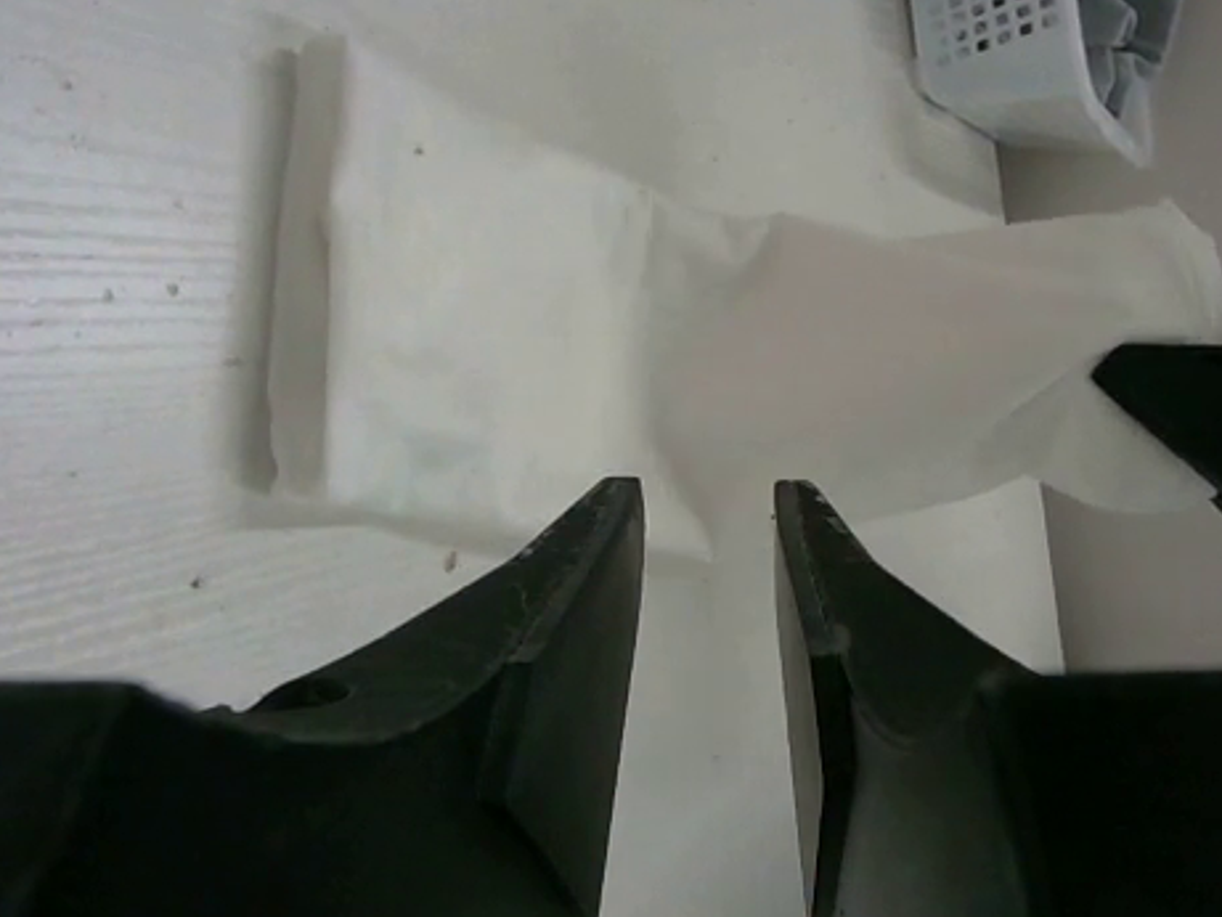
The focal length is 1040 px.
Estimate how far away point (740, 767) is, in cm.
38.3
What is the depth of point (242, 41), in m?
0.241
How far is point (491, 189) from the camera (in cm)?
30.6
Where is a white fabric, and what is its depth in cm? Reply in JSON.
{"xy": [510, 327], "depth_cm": 30.5}
